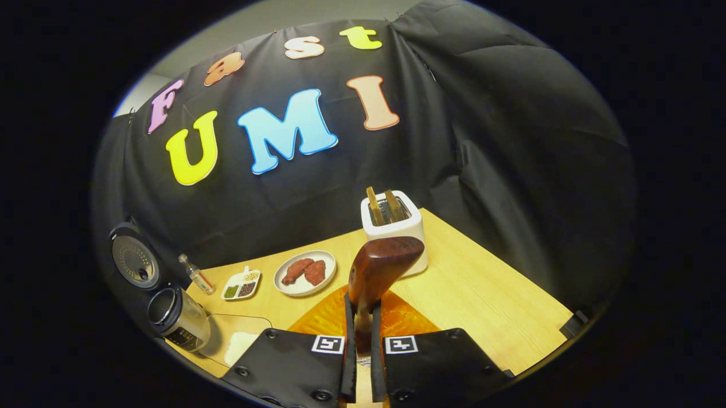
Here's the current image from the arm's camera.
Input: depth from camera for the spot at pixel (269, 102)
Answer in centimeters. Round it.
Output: roughly 59 cm
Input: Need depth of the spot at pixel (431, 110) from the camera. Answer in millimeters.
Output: roughly 689 mm
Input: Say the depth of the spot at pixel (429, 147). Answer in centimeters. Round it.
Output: roughly 76 cm
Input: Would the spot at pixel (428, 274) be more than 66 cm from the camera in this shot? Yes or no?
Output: no
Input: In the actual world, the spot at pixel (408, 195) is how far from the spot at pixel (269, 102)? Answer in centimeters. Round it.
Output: roughly 79 cm
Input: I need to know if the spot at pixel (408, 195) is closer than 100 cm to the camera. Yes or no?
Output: yes
